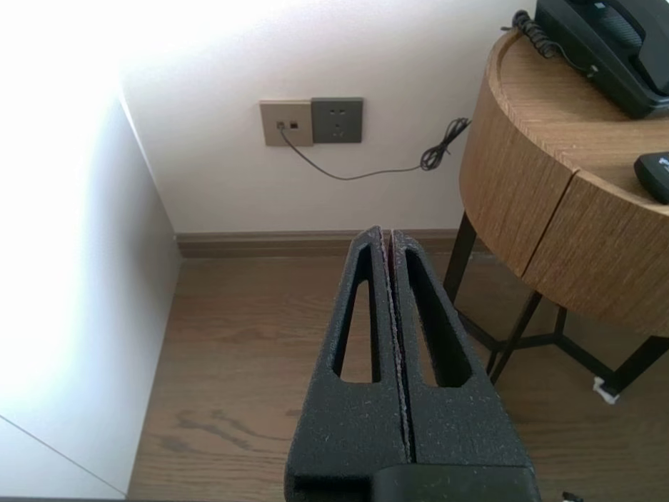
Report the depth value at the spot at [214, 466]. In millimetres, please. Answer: Approx. 785 mm.
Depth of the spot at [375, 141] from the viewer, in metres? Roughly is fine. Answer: Approx. 0.85 m.
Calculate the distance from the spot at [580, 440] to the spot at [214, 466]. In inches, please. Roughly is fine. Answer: Approx. 25 in.
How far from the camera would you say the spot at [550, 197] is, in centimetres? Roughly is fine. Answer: Approx. 42 cm.
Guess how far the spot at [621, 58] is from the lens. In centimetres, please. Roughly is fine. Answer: Approx. 44 cm.
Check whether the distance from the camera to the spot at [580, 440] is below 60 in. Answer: Yes.
